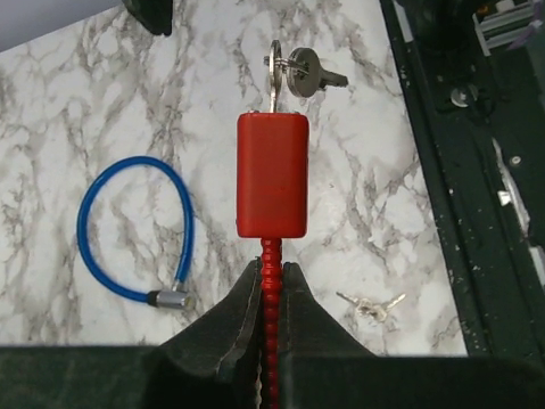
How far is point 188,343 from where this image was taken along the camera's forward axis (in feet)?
0.269

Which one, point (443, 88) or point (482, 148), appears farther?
point (443, 88)

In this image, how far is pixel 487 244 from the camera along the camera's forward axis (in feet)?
1.511

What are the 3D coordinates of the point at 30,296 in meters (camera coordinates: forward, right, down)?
(0.653, -0.350, 0.133)

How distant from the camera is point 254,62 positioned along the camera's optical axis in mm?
642

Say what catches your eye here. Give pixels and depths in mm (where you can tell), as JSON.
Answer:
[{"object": "marble tabletop", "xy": [63, 88], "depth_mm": 762}, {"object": "ribbed red cable", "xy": [270, 253]}]

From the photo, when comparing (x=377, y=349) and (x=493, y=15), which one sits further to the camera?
(x=493, y=15)

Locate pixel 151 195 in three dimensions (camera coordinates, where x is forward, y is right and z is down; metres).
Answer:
(0.631, -0.168, -0.012)

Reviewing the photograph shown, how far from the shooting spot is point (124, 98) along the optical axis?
70.6cm

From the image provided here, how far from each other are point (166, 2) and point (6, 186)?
0.725m

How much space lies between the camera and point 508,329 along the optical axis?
430 mm

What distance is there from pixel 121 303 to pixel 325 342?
0.565 meters

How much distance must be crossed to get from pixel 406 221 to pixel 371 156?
0.092 m

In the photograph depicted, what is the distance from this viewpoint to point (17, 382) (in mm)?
33

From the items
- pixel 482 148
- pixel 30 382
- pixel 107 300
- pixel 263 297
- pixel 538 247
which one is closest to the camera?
pixel 30 382

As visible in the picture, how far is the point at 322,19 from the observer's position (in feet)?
2.043

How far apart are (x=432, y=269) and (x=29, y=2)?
0.796 metres

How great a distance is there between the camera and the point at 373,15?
1.955 ft
